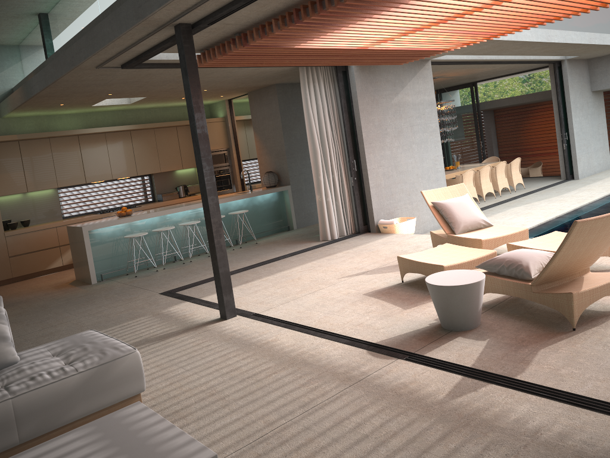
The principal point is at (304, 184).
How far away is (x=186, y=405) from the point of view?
3.52 m

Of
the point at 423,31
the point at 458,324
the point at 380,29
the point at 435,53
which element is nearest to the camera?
the point at 458,324

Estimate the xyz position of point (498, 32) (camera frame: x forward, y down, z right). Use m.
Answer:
(7.14, -2.06, 2.62)

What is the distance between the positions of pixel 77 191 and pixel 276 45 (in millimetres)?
6619

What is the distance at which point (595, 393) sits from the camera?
2.97 metres

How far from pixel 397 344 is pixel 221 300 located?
198 cm

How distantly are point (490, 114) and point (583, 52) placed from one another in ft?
25.1

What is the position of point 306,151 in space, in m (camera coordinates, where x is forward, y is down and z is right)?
(10.96, -0.69, 0.03)

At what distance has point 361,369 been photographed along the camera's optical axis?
145 inches

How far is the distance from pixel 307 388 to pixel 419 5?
353 centimetres

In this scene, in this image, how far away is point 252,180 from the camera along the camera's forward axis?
13.5m

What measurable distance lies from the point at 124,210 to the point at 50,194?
2.45 meters

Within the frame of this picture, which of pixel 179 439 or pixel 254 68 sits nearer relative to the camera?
pixel 179 439

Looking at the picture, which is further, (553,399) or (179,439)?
(553,399)

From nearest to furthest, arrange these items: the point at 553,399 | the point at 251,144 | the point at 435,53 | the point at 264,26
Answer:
1. the point at 553,399
2. the point at 264,26
3. the point at 435,53
4. the point at 251,144

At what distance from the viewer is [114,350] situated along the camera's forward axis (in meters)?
3.59

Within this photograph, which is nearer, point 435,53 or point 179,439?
point 179,439

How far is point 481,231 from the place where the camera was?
6.58 m

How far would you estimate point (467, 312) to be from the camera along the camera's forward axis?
4.11 m

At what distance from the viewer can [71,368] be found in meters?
3.37

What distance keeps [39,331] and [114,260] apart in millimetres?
2636

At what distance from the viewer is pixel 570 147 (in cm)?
1450

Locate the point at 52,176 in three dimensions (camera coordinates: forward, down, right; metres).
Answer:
(9.89, -0.16, -4.74)
